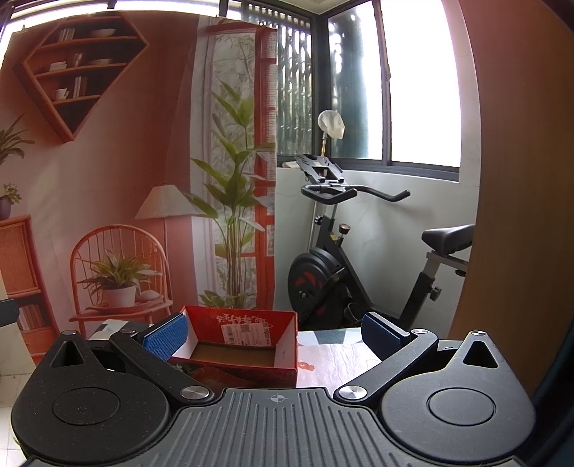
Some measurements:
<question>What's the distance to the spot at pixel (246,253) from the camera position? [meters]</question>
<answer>1.188 m.</answer>
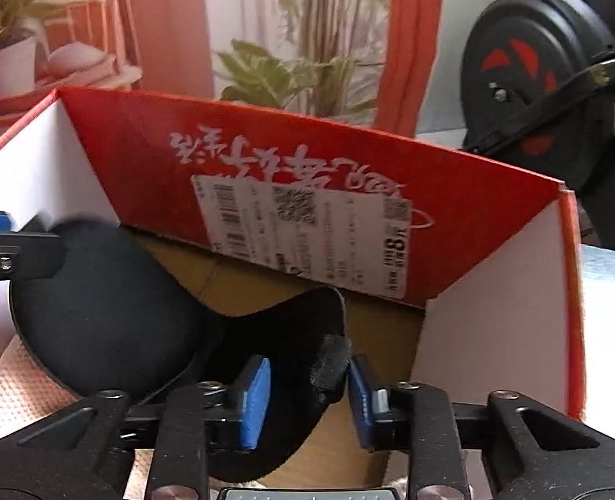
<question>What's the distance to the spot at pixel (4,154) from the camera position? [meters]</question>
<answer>0.218 m.</answer>
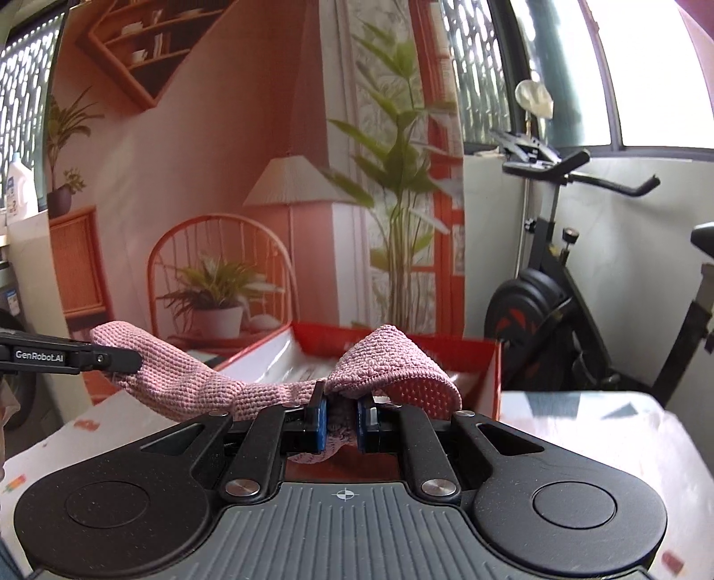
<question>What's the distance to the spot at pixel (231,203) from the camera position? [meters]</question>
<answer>0.784 m.</answer>
